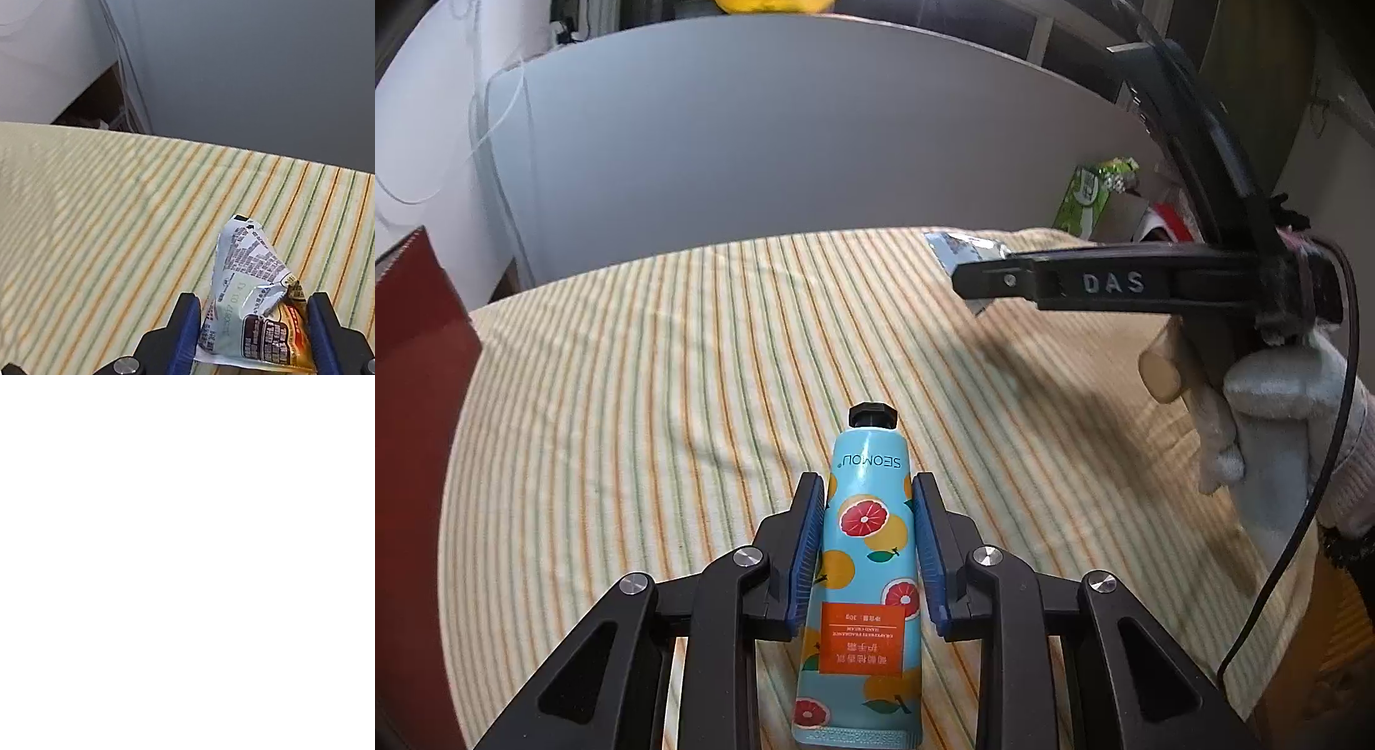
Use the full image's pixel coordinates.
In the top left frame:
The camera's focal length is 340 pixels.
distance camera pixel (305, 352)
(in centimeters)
Roughly 9.2 cm from the viewpoint.
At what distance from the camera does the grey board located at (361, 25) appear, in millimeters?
It's roughly 400 mm from the lens.
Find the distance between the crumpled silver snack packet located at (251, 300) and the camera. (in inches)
I'd say 4.1 in.
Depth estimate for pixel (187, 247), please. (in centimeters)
16.9 cm from the camera.
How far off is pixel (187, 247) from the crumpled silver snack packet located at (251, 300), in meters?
I get 0.069 m.
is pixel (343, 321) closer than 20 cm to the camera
Yep.
